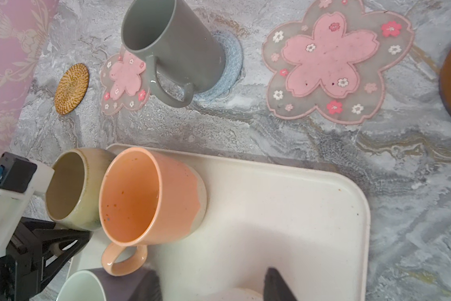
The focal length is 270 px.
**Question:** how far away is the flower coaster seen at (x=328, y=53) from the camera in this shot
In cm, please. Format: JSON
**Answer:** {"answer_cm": 30}

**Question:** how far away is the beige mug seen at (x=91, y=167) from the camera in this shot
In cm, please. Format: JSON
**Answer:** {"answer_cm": 32}

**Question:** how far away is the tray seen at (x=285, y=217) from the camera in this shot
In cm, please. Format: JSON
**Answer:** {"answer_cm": 28}

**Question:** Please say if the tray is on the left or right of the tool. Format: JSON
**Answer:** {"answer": "right"}

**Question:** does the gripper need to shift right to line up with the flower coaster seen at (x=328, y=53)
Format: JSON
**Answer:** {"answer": true}

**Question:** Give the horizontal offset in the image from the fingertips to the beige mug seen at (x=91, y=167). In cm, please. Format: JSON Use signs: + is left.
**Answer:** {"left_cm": 14}

